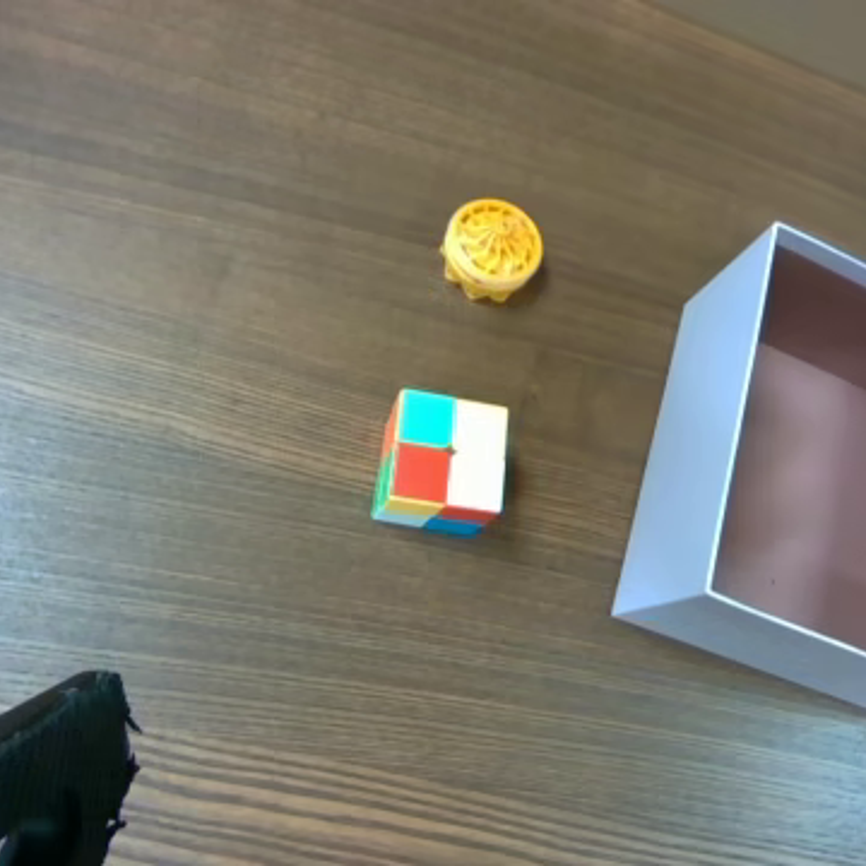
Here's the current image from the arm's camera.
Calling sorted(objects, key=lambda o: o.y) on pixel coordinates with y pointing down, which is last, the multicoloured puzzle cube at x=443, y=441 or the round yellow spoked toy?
the multicoloured puzzle cube
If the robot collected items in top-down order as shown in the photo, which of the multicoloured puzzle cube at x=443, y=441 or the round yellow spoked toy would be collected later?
the multicoloured puzzle cube
